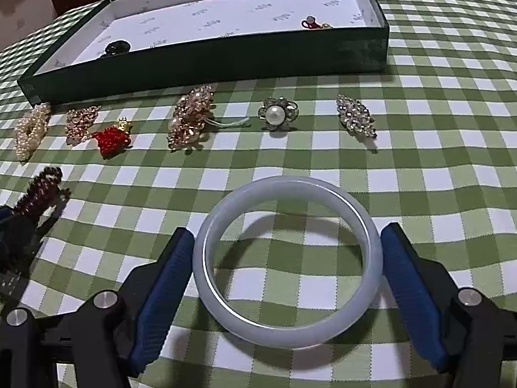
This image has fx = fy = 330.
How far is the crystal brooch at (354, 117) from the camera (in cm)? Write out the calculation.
Physical size: about 1.9 cm
Endpoints: (339, 120), (371, 114)
Size in the image = sqrt((371 - 339)^2 + (120 - 114)^2) = 33 px
Depth = focal length * physical size / size in the image = 330 * 1.9 / 33 = 19.0 cm
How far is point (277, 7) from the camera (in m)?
0.331
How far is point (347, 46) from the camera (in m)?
0.210
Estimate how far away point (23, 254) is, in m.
0.139
